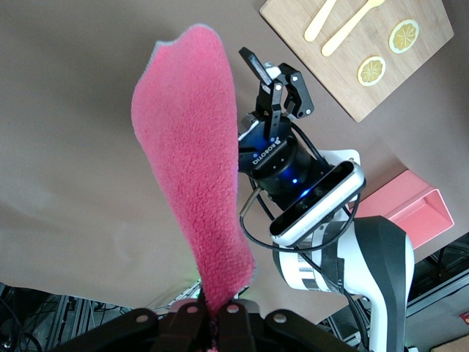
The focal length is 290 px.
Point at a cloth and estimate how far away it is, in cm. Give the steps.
Location: (194, 162)
Endpoints: (175, 40), (203, 291)
Size in pixels = sqrt((203 - 175)**2 + (291 - 40)**2) = 253 px
True size ~ 13.3 cm
Depth = focal length * true size / size in pixels = 290 * 13.3 / 253 = 15.2 cm
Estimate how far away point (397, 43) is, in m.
0.557
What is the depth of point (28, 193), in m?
0.584
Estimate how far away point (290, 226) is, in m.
0.301
